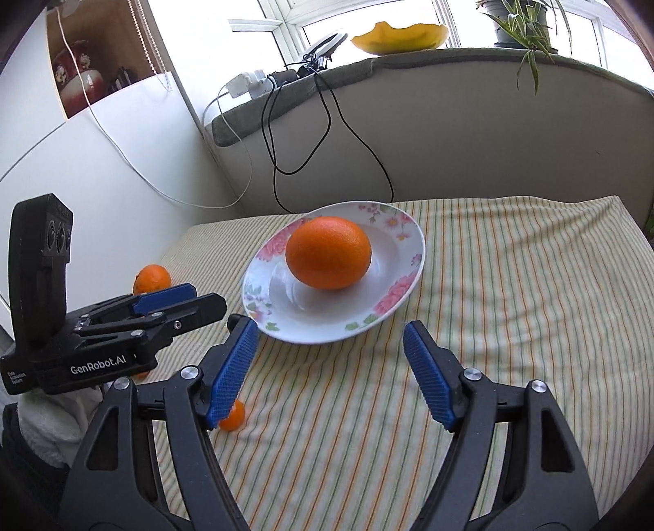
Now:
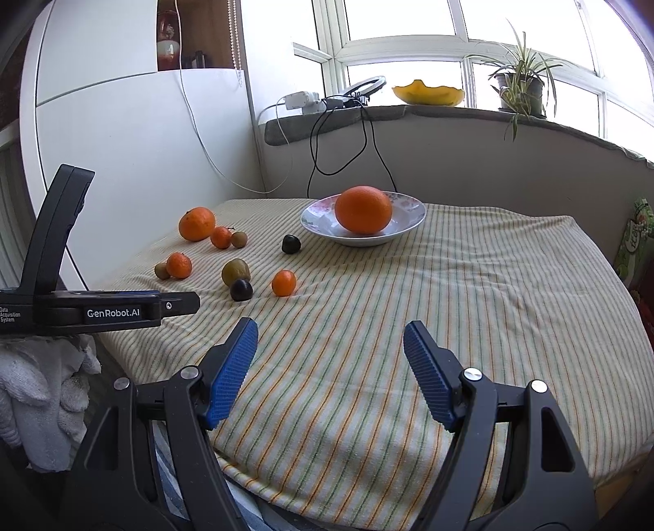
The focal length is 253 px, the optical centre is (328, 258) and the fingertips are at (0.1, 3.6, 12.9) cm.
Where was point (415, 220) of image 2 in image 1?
[408, 267]
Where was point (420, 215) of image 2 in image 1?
[416, 254]
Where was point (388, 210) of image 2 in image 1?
[364, 251]
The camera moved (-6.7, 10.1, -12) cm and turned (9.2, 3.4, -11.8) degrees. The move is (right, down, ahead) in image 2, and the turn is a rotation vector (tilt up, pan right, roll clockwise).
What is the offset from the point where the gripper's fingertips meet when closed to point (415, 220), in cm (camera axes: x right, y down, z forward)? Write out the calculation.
In image 1: (408, 267)
Lens distortion: small
Without the rotation = (408, 267) rotated by (-9.2, -3.4, 11.8) degrees = (386, 322)
Parallax in y = 322 - 220 = 102 px
Pixels from centre = 322 - 258 = 64 px
Depth = (focal length * move down - pixels from centre * move ahead) / parallax = (253 * 10.1 - 64 * (-12)) / 102 = (2555.3 - (-768)) / 102 = 3323.3 / 102 = 32.6 cm
Right of the camera: about 11.8 cm
Down from the camera: about -5.1 cm
Offset = (right, down, depth) - fingertips = (11.8, -5.1, 32.6) - (0.1, 3.6, 12.9) = (11.7, -8.7, 19.7) cm
Between the fingers? no
